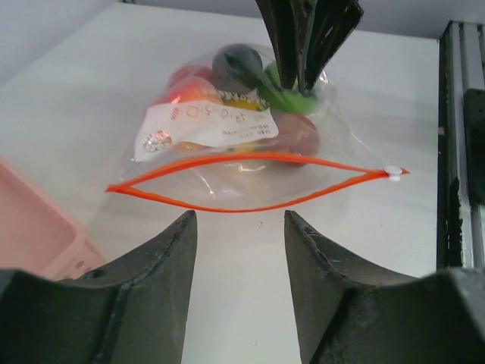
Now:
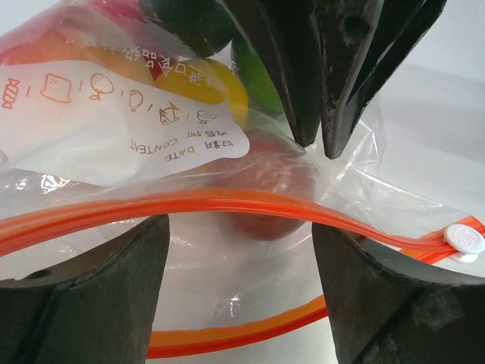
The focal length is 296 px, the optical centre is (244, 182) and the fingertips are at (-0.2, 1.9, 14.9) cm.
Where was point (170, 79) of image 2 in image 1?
[239, 103]
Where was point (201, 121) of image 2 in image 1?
[255, 120]
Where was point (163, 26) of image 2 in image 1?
[232, 81]
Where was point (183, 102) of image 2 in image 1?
[247, 112]
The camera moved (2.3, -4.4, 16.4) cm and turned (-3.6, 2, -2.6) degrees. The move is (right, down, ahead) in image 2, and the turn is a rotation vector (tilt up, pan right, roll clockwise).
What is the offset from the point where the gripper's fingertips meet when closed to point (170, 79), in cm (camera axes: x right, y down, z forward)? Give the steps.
Same point in image 1: (239, 103)
Lens distortion: small
Without the rotation = (239, 103) rotated by (3.6, -2, 2.6) degrees = (233, 82)
Shift in x = 233 - 170 = 63 px
Pixels from centre = 233 - 244 = -11 px
Depth = (focal length × move right - pixels from centre × move ahead) / shift = (296 × 2.3 - (-11) × 16.4) / 63 = (680.8 - (-180.4)) / 63 = 861.2 / 63 = 13.7 cm
Right of the camera = (x - centre x) × depth / focal length = (170 - 244) × 13.7 / 296 = -3.4 cm
Down from the camera = (y - centre y) × depth / focal length = (79 - 182) × 13.7 / 296 = -4.8 cm
From the fingertips = (right, down, depth) - fingertips = (-3.4, -4.8, 13.7) - (-0.2, 1.9, 14.9) = (-3.2, -6.7, -1.2) cm
Between the fingers? no
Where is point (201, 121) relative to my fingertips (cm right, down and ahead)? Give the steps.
Same point in image 1: (255, 120)
Lens distortion: small
Without the rotation = (255, 120) rotated by (3.6, -2, 2.6) degrees = (248, 101)
Shift in x = 248 - 201 = 47 px
Pixels from centre = 248 - 244 = 4 px
Depth = (focal length × move right - pixels from centre × move ahead) / shift = (296 × 2.3 - 4 × 16.4) / 47 = (680.8 - 65.6) / 47 = 615.2 / 47 = 13.1 cm
Right of the camera = (x - centre x) × depth / focal length = (201 - 244) × 13.1 / 296 = -1.9 cm
Down from the camera = (y - centre y) × depth / focal length = (121 - 182) × 13.1 / 296 = -2.7 cm
From the fingertips = (right, down, depth) - fingertips = (-1.9, -2.7, 13.1) - (-0.2, 1.9, 14.9) = (-1.7, -4.6, -1.8) cm
Between the fingers? no
